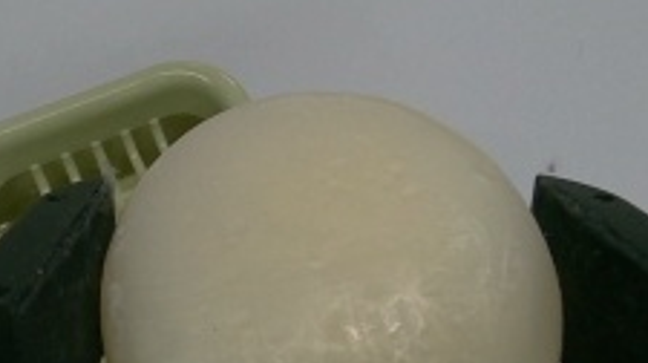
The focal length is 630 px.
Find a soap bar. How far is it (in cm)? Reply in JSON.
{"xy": [329, 303], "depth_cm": 7.3}
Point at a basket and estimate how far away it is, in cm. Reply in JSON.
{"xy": [93, 136], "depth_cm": 17.2}
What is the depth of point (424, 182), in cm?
8.2
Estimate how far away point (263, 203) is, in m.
0.08
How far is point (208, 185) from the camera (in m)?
0.09
